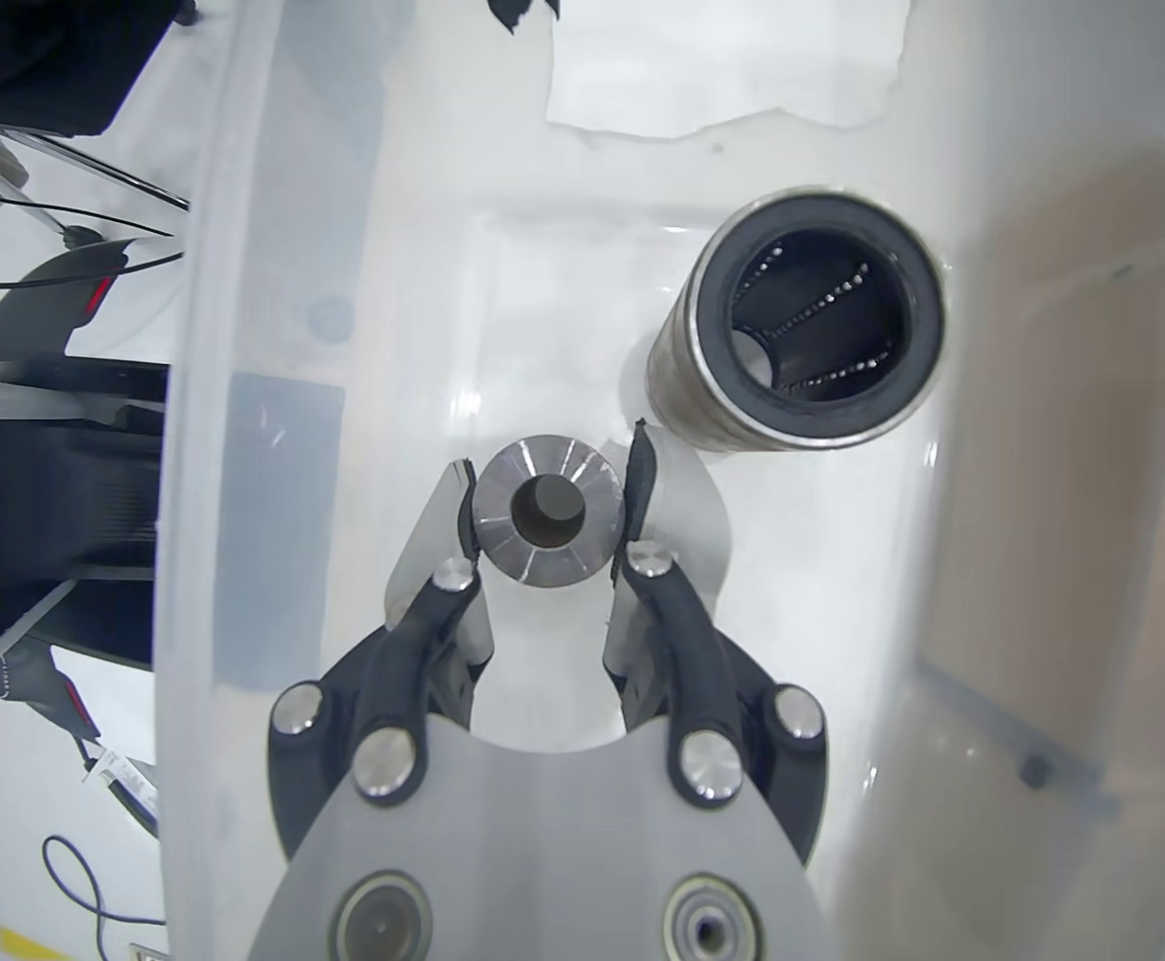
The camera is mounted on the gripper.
Operator: Check whether the width of the small metal bushing seen at (x=508, y=545) is under 3 inches.
Robot: yep
Operator: Give an estimate of the distance between the linear bearing seen at (x=801, y=328) and the white paper scrap seen at (x=719, y=65). (Unit: inches) Leave out the unit.
Robot: 4.4
Operator: What's the depth of the small metal bushing seen at (x=508, y=545) in this frame? (Unit: inches) Leave out the unit.
Robot: 4.1
